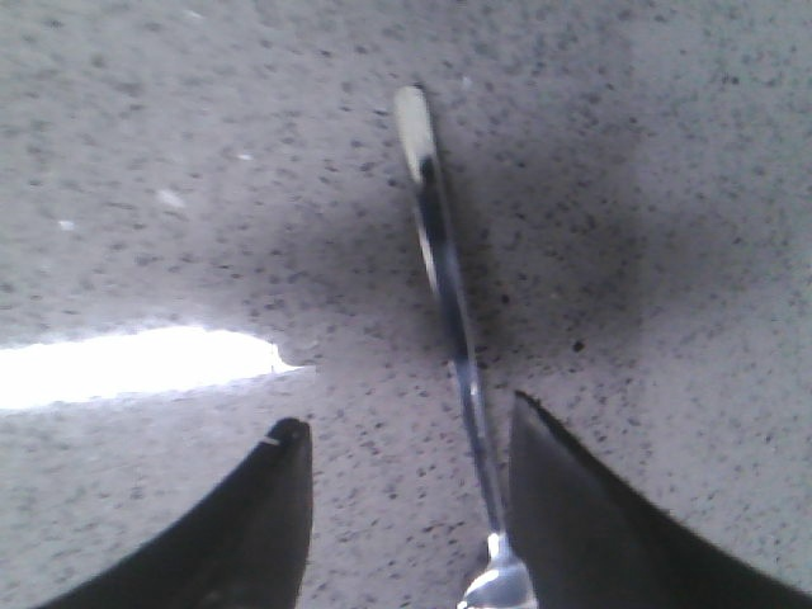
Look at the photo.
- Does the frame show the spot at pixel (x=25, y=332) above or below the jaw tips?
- above
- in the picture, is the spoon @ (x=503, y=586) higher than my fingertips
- no
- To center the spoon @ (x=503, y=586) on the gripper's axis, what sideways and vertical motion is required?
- right by 0.029 m; down by 0.089 m
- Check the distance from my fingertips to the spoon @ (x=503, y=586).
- 0.110 m
